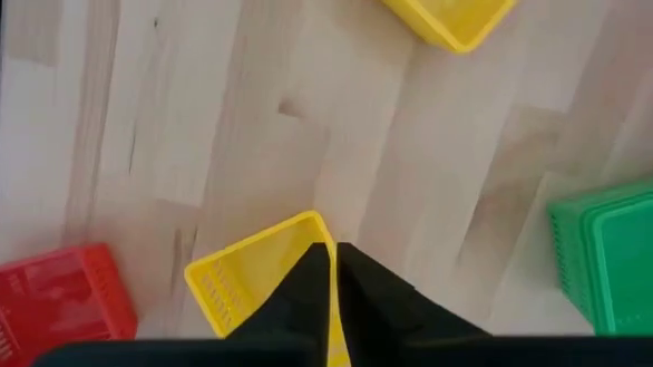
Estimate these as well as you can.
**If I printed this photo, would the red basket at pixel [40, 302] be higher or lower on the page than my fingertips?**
lower

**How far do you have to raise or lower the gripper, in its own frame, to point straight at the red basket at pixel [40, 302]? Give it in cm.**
down by 14.8 cm

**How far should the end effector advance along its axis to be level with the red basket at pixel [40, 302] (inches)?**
7.1 in

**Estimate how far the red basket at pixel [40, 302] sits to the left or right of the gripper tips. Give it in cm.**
left by 24.6 cm

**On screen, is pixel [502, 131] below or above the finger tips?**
above

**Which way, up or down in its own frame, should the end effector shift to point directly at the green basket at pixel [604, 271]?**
down

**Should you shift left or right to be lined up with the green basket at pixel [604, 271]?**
right

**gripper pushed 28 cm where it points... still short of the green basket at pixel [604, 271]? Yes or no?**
no

